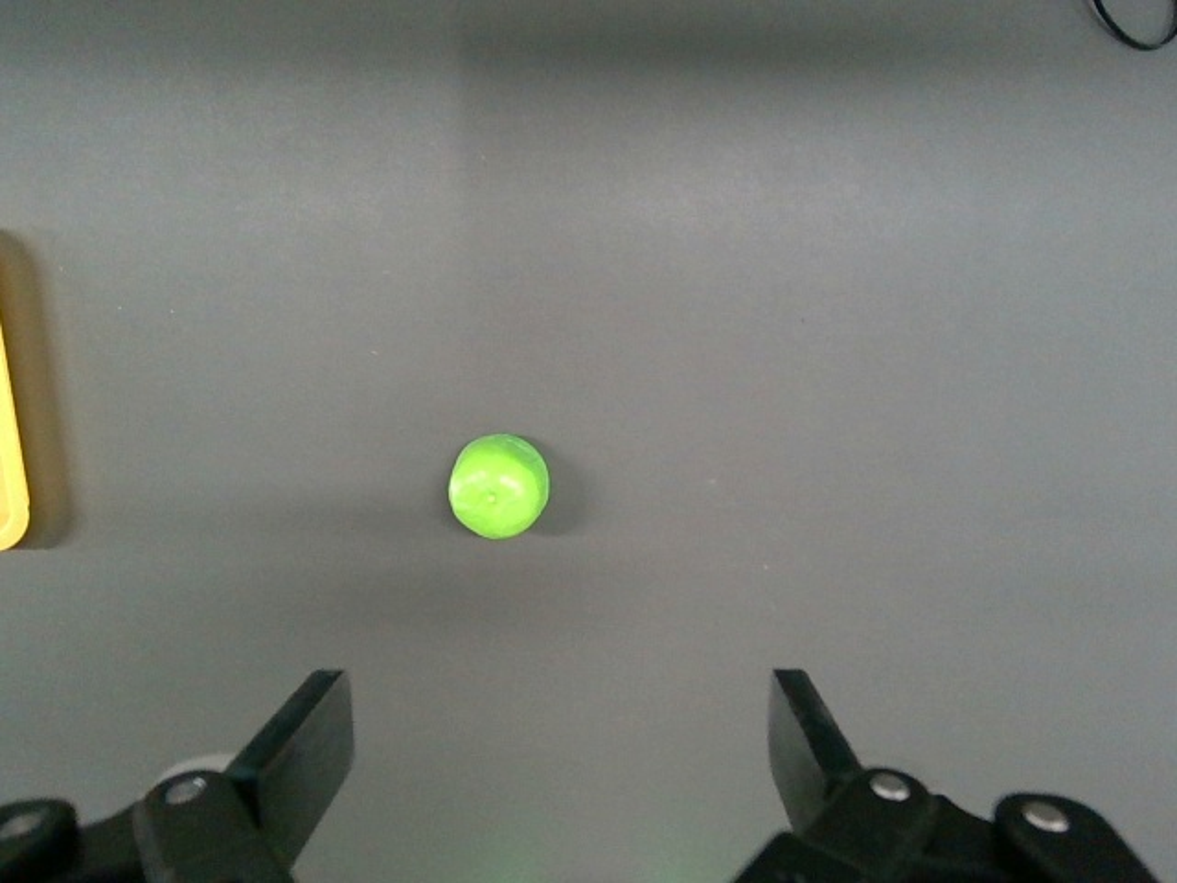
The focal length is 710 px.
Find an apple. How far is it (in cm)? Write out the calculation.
Location: (499, 486)
Edges: (499, 435), (499, 539)
Apparent size = 539 − 435 = 104 px
Actual size ≈ 8.0 cm
Depth = focal length × actual size ÷ apparent size = 710 × 8.0 ÷ 104 = 54.6 cm
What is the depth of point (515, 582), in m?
0.60
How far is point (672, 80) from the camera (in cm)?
52.2
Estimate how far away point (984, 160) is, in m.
0.53
